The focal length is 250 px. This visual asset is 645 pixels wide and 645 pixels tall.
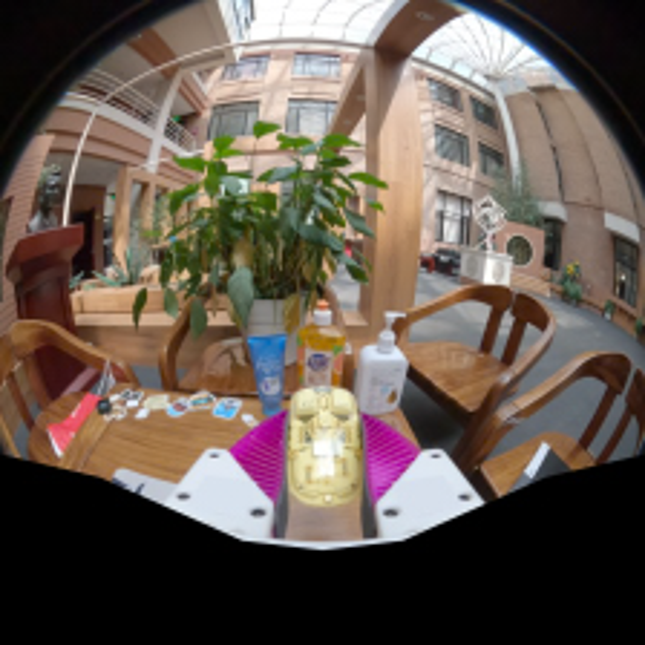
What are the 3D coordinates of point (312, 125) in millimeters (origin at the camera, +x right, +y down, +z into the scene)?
(-297, -5576, 5513)

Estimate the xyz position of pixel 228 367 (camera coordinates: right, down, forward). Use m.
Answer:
(-0.366, 0.177, 0.925)

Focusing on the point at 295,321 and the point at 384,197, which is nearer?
the point at 295,321

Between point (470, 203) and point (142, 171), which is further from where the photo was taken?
point (470, 203)

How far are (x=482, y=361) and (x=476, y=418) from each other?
1.630 feet

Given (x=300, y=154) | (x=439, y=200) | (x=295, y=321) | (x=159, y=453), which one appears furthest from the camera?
(x=439, y=200)

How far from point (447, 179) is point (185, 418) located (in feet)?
27.11

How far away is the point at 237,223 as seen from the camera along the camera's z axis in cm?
69.8

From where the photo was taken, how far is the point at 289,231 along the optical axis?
0.66 meters

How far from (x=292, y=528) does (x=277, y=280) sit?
73.7 cm

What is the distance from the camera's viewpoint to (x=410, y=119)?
1141 millimetres

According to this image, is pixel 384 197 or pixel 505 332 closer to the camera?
pixel 384 197

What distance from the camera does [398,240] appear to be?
1417mm

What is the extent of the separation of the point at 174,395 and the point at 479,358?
1235 mm

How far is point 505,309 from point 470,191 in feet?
24.82

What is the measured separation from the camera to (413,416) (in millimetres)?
1324

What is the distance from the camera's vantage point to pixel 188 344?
4.609 feet

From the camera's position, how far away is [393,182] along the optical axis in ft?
4.24

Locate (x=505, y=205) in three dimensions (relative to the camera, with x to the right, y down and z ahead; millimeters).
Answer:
(6080, -3859, 5999)

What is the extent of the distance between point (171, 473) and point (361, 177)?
0.97m

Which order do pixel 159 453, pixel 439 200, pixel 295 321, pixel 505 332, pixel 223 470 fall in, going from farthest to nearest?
pixel 439 200
pixel 505 332
pixel 295 321
pixel 159 453
pixel 223 470

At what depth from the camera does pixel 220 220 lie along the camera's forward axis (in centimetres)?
72.3

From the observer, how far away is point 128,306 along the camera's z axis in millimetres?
1763
